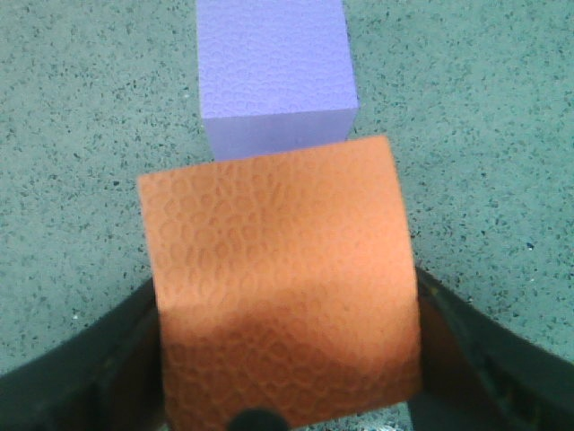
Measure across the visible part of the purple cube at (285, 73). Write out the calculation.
Actual span ≈ 5.9 cm
Endpoints: (199, 81), (351, 68)
Apparent span = √((351 - 199)² + (81 - 68)²) = 153 px
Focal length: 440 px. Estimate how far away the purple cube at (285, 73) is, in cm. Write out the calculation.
Depth = focal length × actual span / apparent span = 440 × 5.9 / 153 = 17.0 cm
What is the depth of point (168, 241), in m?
0.092
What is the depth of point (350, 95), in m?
0.168
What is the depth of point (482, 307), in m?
0.205
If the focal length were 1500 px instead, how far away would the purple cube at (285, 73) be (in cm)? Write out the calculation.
Depth = focal length × actual span / apparent span = 1500 × 5.9 / 153 = 57.8 cm
